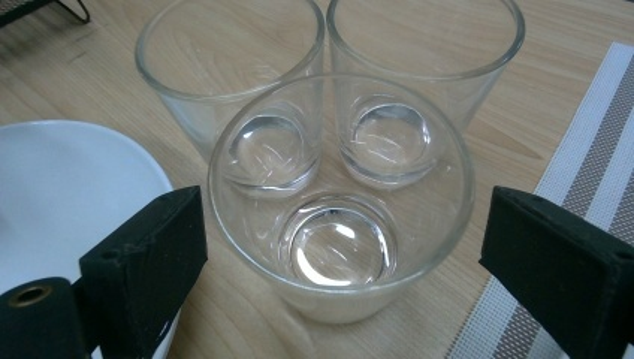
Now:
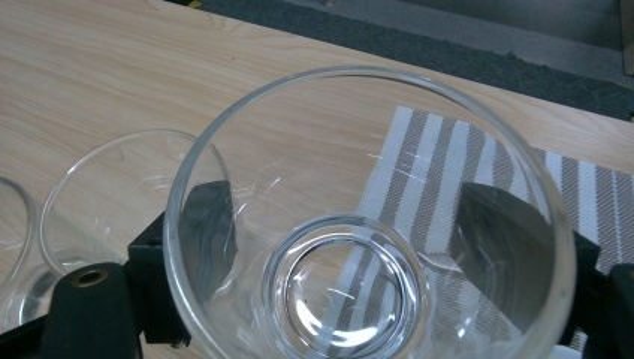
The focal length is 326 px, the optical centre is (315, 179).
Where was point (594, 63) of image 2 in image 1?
out of view
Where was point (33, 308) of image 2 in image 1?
[238, 150]
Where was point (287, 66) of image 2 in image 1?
out of view
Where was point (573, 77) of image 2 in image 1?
out of view
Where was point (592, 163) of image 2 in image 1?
out of view
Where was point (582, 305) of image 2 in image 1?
on the gripper
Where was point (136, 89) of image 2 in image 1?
out of view
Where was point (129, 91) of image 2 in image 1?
out of view
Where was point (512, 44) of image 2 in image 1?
out of view
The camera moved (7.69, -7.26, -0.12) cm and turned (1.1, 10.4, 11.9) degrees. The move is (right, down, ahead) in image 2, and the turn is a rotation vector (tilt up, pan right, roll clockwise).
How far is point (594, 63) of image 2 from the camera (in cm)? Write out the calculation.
In image 1: out of view, so can't triangulate
Depth ≈ 117.8 cm
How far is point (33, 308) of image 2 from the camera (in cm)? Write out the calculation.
In image 1: (238, 150)
Lens distortion: small
With the camera's turn undone = (238, 150) rotated by (-1.1, -10.4, -11.9) degrees = (168, 179)
Shift in x = 168 - 33 = 135 px
Pixels from centre = 168 - 315 = -147 px
Depth = (focal length * move right - pixels from centre * move ahead) / shift = (326 * 7.69 - (-147) * (-0.12)) / 135 = (2506.94 - 17.64) / 135 = 2489.3 / 135 = 18.4 cm
